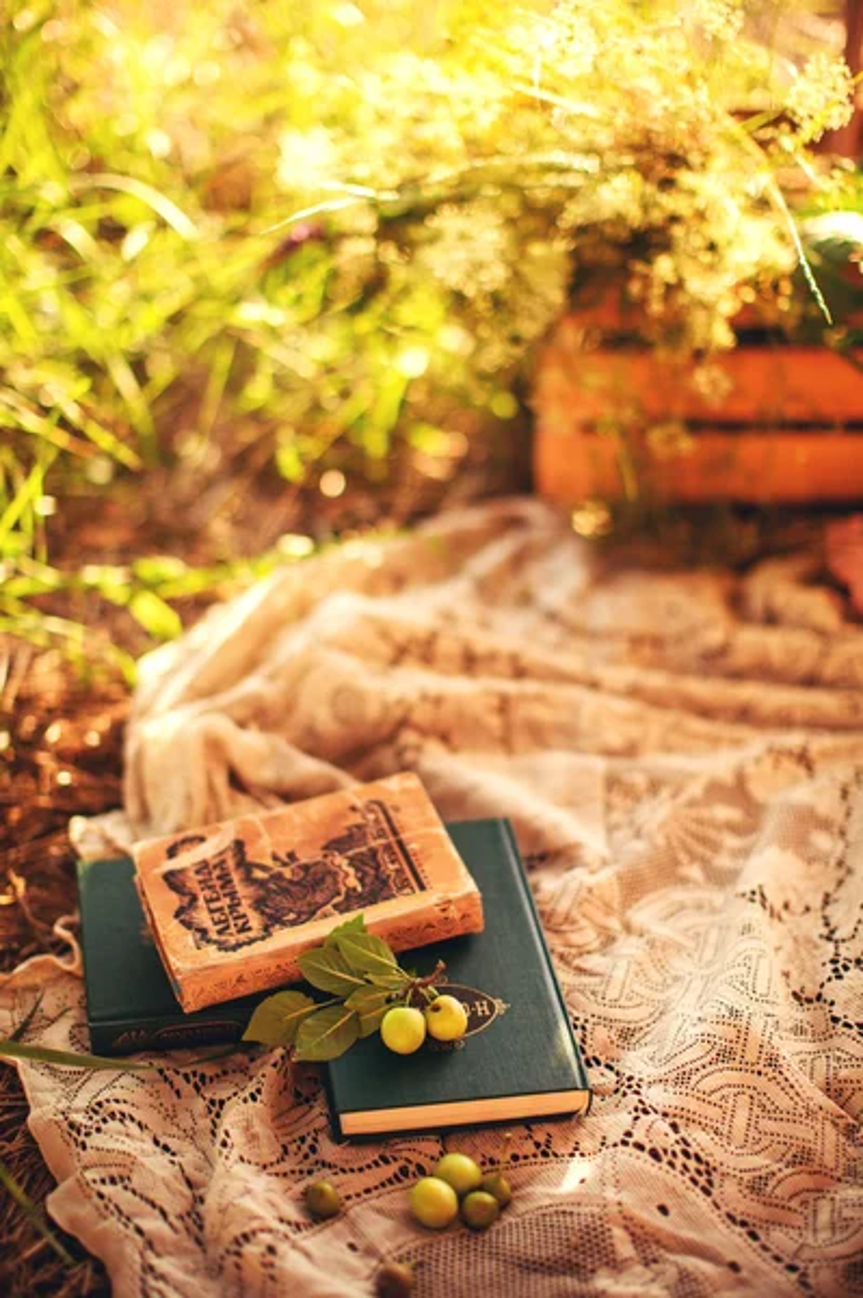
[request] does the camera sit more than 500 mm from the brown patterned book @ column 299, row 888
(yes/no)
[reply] yes
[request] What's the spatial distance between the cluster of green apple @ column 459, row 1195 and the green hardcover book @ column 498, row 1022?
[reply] 94 mm
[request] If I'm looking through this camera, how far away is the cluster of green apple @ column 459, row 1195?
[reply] 853 mm
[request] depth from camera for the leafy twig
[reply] 891 mm
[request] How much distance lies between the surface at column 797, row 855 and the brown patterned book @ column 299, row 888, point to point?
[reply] 300 mm
